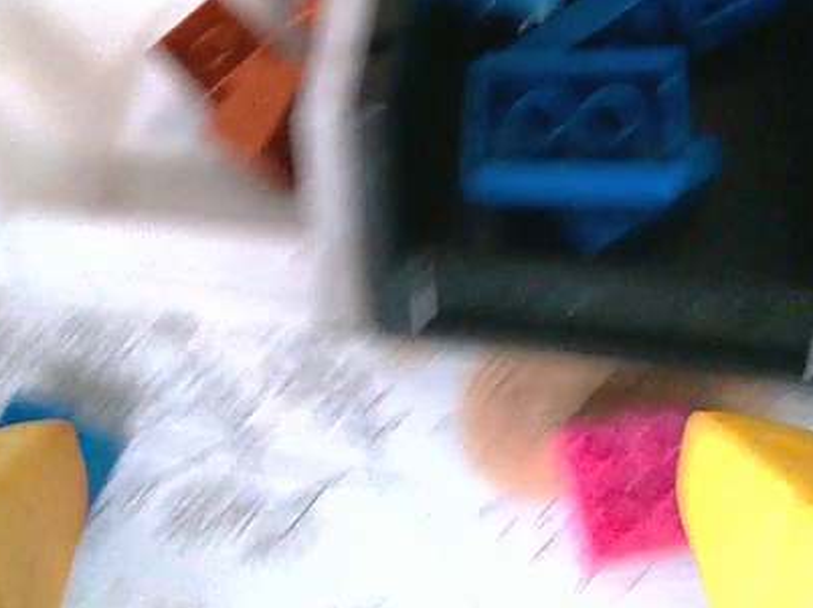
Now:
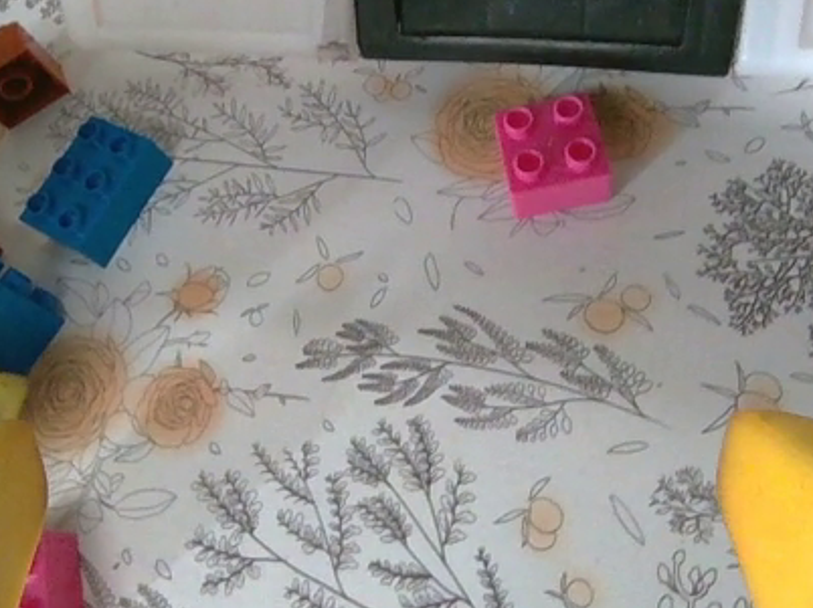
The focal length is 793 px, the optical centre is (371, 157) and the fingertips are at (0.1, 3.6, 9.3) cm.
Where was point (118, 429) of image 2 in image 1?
out of view
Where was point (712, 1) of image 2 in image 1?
out of view
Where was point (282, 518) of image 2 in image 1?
out of view
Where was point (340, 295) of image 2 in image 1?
out of view
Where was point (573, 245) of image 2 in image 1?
out of view
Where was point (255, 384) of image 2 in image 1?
out of view
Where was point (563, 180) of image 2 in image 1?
[651, 530]
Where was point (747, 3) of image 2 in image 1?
out of view
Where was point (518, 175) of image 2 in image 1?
[590, 519]
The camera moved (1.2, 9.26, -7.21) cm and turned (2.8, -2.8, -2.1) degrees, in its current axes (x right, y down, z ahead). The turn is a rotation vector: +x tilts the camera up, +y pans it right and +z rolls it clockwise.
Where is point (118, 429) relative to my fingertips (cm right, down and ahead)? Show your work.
Same point in image 1: out of view, so can't triangulate
Depth by eye ≈ 26.0 cm
Right of the camera = (x − centre x) × depth / focal length = (118 − 371) × 26.0 / 793 = -8.3 cm
Down from the camera = (y − centre y) × depth / focal length = (429 − 157) × 26.0 / 793 = 8.9 cm
From the fingertips = (right, down, depth) − fingertips = (-8.3, 8.9, 26.0) − (0.1, 3.6, 9.3) = (-8.4, 5.3, 16.7) cm
Is that point where the fingertips would close? no
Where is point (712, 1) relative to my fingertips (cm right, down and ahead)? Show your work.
Same point in image 1: out of view, so can't triangulate
Depth by eye ≈ 23.0 cm
Right of the camera = (x − centre x) × depth / focal length = (712 − 371) × 23.0 / 793 = 9.9 cm
Down from the camera = (y − centre y) × depth / focal length = (1 − 157) × 23.0 / 793 = -4.5 cm
From the fingertips = (right, down, depth) − fingertips = (9.9, -4.5, 23.0) − (0.1, 3.6, 9.3) = (9.8, -8.1, 13.7) cm
Is that point where the fingertips would close? no
